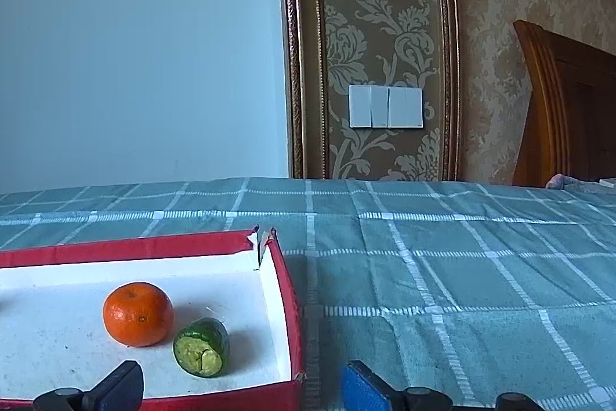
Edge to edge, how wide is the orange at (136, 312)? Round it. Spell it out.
two inches
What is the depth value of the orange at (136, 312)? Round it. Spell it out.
ten inches
